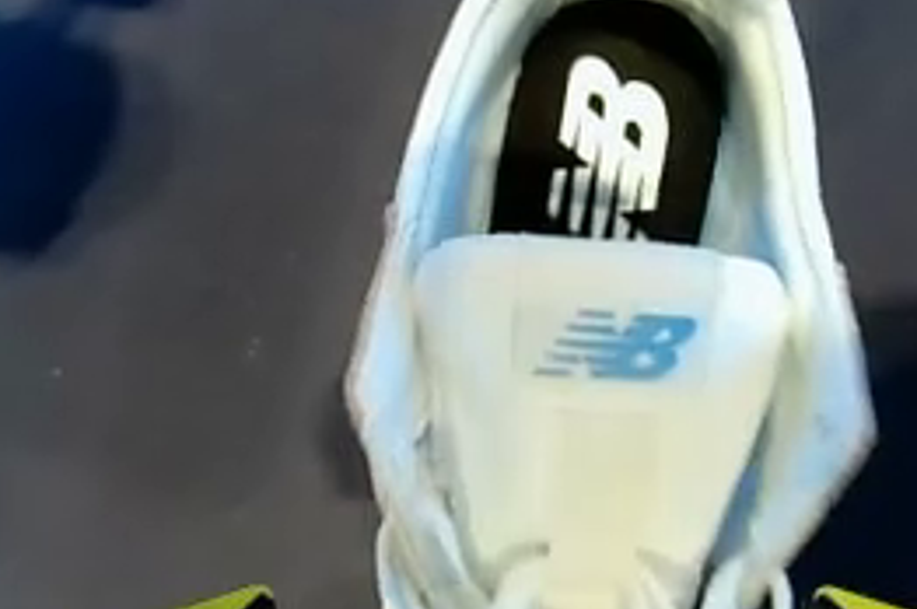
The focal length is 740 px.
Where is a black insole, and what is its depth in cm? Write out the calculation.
Location: (617, 92)
Endpoints: (513, 102), (715, 141)
Size in the image = sqrt((715 - 513)**2 + (141 - 102)**2) = 206 px
Real size ~ 4.5 cm
Distance from the camera = focal length * real size / size in the image = 740 * 4.5 / 206 = 16.2 cm
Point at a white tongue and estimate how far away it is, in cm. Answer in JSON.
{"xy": [603, 372], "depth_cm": 12.9}
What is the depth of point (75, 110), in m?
0.249
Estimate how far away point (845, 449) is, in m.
0.125
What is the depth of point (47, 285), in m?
0.250
